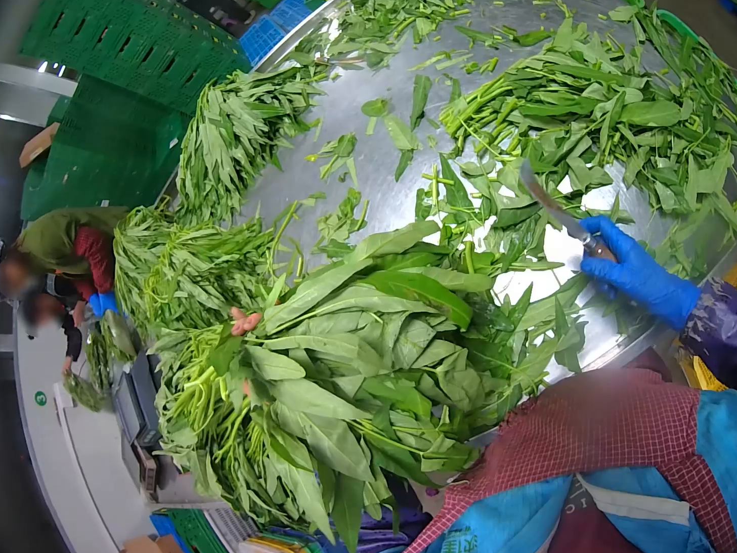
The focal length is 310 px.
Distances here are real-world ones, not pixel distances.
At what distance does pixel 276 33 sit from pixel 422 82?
210.2 cm

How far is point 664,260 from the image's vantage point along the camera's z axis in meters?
0.31

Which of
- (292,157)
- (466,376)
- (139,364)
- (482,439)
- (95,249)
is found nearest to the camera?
(466,376)

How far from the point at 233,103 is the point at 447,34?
52.6 cm

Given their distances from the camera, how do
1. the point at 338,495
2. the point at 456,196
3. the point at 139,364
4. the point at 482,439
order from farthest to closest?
1. the point at 139,364
2. the point at 456,196
3. the point at 482,439
4. the point at 338,495

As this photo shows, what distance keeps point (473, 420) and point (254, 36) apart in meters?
2.88

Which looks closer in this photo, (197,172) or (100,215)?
(197,172)

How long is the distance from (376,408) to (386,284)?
0.384 feet

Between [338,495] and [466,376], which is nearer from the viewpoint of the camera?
[338,495]

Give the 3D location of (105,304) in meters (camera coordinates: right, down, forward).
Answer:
(-1.078, 0.106, 0.939)

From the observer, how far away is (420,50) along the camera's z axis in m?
0.54

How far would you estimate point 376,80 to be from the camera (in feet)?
1.91

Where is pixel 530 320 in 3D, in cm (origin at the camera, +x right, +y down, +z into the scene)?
(23.5, 6.3, 40.8)

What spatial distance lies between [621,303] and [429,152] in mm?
406

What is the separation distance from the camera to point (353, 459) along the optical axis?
241 mm

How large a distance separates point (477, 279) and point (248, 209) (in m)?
0.62

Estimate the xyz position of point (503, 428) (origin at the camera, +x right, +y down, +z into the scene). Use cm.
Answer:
(16.0, 18.1, 31.5)

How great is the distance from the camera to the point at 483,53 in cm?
47.0

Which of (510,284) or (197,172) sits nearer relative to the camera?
(510,284)

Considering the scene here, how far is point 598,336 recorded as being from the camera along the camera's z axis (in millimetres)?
366

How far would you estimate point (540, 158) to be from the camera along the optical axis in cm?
40.3

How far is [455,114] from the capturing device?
46.9cm

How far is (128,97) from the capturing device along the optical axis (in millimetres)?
1739
